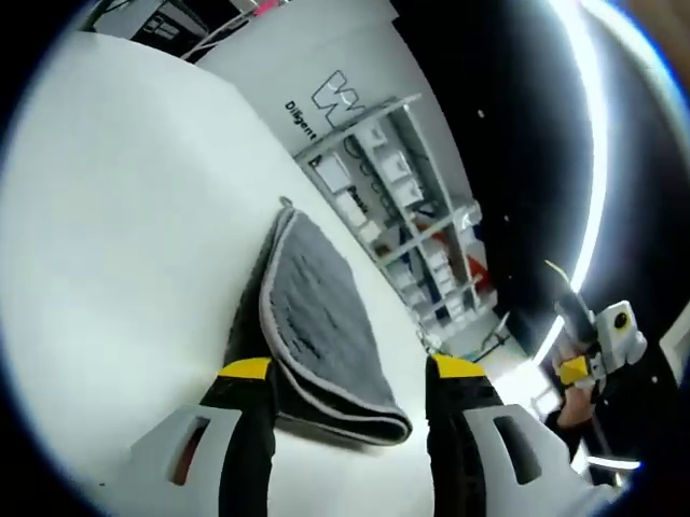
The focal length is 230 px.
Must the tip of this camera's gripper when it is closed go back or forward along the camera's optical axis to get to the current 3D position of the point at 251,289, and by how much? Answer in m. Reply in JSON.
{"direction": "forward", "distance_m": 0.054}

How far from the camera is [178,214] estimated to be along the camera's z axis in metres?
0.135

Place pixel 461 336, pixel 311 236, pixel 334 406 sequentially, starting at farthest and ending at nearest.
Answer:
pixel 461 336, pixel 311 236, pixel 334 406

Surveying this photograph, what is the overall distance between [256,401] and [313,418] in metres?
0.082

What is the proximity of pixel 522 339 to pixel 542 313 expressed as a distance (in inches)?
61.73

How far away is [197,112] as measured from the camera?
0.797 feet

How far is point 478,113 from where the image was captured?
80.18 inches

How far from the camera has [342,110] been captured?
2.217 m

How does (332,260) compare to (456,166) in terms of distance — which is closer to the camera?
(332,260)

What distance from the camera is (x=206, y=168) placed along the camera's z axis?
20.7 centimetres

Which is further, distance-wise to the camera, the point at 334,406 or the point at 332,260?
the point at 332,260

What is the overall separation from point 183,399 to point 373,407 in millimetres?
135

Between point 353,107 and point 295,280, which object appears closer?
point 295,280

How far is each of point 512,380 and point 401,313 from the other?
16.986ft

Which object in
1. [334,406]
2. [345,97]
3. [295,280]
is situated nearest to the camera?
[334,406]

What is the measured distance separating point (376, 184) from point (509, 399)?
537.3cm

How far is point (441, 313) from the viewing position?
423.6 cm

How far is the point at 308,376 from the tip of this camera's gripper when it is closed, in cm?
2.8

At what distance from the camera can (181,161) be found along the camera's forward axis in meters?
0.165

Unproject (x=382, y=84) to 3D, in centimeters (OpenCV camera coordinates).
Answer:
(39.2, -205.9, 211.8)

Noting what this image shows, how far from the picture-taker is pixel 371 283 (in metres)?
0.809

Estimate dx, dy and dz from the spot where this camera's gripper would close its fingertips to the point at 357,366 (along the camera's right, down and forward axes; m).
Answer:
(0.010, 0.049, 0.069)

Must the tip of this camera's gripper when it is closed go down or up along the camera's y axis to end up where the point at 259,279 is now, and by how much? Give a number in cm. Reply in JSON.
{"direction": "up", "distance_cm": 3.1}

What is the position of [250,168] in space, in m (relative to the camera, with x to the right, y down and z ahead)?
(-0.168, -0.154, 0.345)

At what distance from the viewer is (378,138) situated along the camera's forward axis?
6.716 ft

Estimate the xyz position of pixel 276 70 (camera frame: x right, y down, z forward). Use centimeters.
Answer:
(-79.4, -205.8, 178.2)

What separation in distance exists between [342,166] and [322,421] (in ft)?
7.942
